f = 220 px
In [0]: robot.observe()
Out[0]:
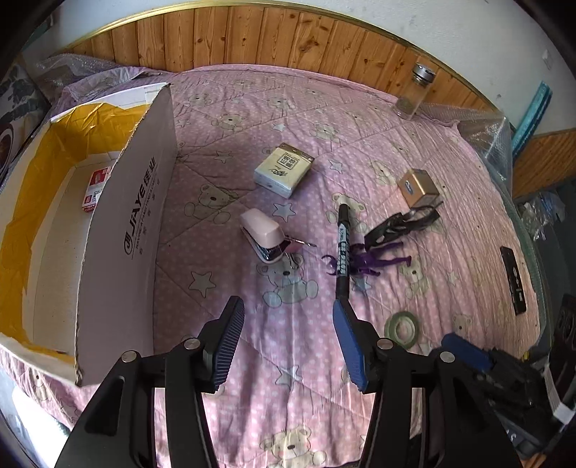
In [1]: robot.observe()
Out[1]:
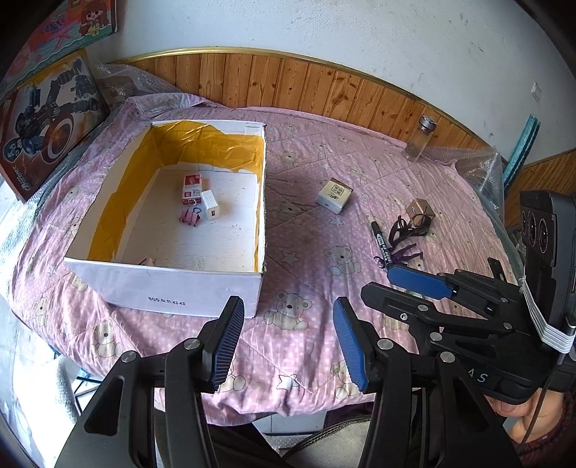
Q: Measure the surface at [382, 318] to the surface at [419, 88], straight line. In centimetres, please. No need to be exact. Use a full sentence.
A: The Euclidean distance from the surface at [382, 318] to the surface at [419, 88] measures 81 cm.
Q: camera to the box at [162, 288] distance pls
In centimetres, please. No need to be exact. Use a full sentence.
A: From the lens, the box at [162, 288] is about 19 cm away.
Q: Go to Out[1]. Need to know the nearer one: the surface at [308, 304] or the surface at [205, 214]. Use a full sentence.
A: Looking at the surface at [308, 304] and the surface at [205, 214], what sits nearer the lens is the surface at [308, 304].
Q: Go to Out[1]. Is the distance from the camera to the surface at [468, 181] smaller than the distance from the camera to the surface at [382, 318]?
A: no
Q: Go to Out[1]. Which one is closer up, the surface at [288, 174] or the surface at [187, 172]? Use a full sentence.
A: The nearer to the camera, of the surface at [288, 174] and the surface at [187, 172], is the surface at [187, 172].
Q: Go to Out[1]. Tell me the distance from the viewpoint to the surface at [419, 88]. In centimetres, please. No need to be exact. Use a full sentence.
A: Along the camera's viewing axis, the surface at [419, 88] is 56 cm out.
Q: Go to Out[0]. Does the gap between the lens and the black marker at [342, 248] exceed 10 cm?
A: yes
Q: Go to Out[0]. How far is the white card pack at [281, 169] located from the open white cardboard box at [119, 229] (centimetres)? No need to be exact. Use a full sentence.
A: The Euclidean distance from the white card pack at [281, 169] to the open white cardboard box at [119, 229] measures 20 cm.
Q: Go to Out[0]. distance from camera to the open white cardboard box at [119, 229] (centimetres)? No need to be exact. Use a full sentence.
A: Seen from the camera, the open white cardboard box at [119, 229] lies at a depth of 13 cm.
